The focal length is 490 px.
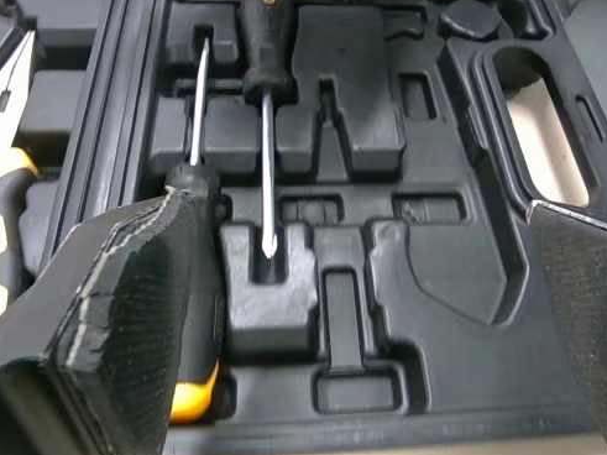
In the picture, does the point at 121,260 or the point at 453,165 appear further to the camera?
the point at 453,165

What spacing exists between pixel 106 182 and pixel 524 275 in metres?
0.147

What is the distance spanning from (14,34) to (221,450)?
0.191m

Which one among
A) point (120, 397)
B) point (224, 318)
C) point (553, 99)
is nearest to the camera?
point (120, 397)

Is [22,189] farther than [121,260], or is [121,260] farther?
[22,189]

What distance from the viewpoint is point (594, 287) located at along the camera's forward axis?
76 millimetres

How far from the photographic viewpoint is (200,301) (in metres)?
0.152

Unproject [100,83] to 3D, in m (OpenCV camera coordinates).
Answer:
(-0.077, -0.055, 0.190)

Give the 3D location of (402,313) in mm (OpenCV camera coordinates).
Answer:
(32, 27, 152)

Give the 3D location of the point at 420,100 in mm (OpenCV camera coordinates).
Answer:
(55, -59, 225)

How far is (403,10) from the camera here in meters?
0.253

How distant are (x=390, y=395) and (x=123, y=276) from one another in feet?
0.352

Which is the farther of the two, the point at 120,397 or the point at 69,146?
the point at 69,146

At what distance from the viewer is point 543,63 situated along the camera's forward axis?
8.76 inches

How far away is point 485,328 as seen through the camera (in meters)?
0.151

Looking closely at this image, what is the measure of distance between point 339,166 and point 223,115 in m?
0.050

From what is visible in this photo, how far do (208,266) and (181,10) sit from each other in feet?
0.431

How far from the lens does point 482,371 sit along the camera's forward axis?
0.466ft

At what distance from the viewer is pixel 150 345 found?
2.84 inches

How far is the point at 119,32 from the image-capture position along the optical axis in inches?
8.02

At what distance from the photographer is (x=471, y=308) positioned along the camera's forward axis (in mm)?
159

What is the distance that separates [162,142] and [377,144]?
0.264 ft

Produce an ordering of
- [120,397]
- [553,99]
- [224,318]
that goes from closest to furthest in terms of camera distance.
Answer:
[120,397], [224,318], [553,99]
